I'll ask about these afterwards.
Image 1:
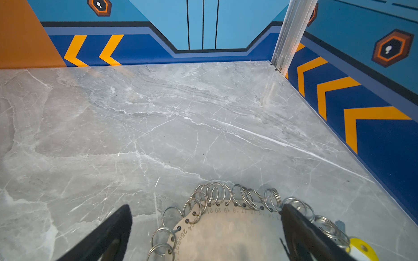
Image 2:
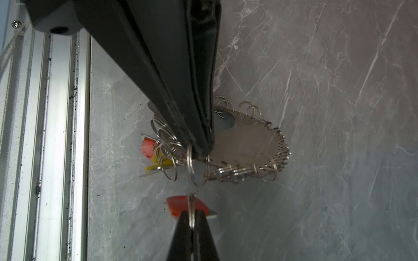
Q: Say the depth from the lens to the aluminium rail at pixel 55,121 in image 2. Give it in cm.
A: 20 cm
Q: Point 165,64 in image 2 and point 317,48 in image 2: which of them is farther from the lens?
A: Point 317,48 in image 2
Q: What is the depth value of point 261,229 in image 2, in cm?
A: 25 cm
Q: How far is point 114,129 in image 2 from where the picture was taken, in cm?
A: 22 cm
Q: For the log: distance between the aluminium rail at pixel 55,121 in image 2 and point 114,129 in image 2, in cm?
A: 6 cm
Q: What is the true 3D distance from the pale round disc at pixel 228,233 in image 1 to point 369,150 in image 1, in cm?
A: 28 cm
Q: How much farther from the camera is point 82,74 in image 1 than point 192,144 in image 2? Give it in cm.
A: 24 cm
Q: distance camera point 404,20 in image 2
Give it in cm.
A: 41 cm
